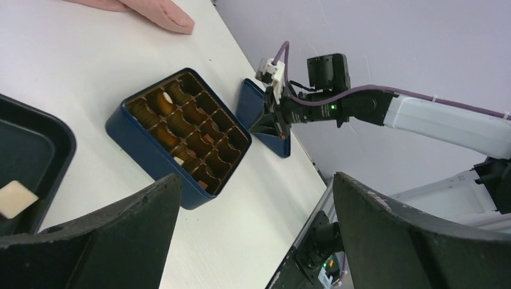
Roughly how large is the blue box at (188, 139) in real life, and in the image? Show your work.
Actual size ≈ 18.3 cm
Endpoints: (140, 91), (228, 179)
Size in the image = √((228 - 140)² + (179 - 91)²) = 124 px
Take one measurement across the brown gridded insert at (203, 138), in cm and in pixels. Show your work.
Actual size ≈ 17.7 cm
Endpoints: (155, 87), (232, 168)
Size in the image = √((232 - 155)² + (168 - 87)²) = 112 px
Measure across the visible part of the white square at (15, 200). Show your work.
Actual size ≈ 2.8 cm
Endpoints: (5, 186), (23, 210)
Size in the image = √((23 - 5)² + (210 - 186)²) = 30 px
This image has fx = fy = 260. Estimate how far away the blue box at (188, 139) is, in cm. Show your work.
Depth = focal length · actual size / size in the image = 260 · 18.3 / 124 = 38.4 cm
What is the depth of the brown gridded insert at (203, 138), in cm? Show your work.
Depth = focal length · actual size / size in the image = 260 · 17.7 / 112 = 41.1 cm
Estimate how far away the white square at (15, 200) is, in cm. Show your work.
Depth = focal length · actual size / size in the image = 260 · 2.8 / 30 = 24.3 cm
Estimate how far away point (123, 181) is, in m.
0.344
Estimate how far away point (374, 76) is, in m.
0.727
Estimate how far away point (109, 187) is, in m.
0.328
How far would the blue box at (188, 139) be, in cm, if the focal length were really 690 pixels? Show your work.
Depth = focal length · actual size / size in the image = 690 · 18.3 / 124 = 101.8 cm
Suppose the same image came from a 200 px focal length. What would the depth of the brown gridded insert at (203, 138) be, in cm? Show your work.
Depth = focal length · actual size / size in the image = 200 · 17.7 / 112 = 31.6 cm
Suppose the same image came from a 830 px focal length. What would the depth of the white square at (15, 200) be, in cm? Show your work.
Depth = focal length · actual size / size in the image = 830 · 2.8 / 30 = 77.5 cm
